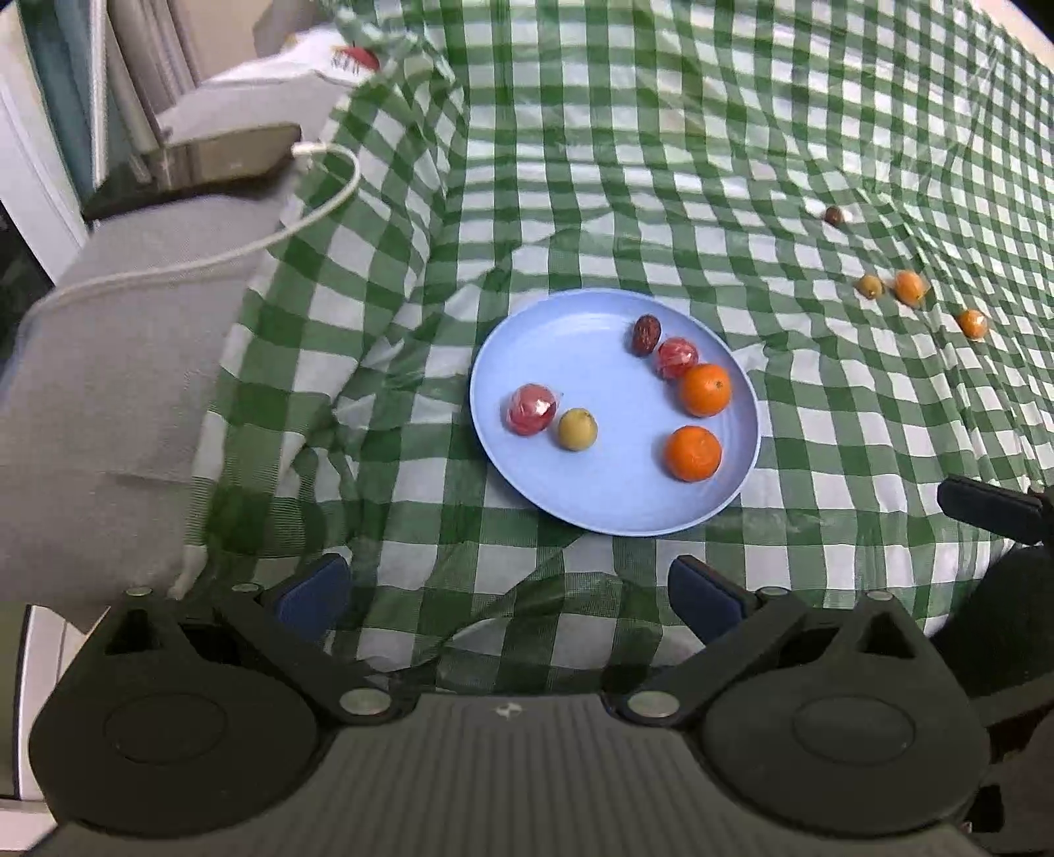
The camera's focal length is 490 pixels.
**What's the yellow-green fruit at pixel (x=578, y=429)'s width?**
Around 0.026 m.

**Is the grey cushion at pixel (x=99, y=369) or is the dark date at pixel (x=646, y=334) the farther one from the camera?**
The dark date.

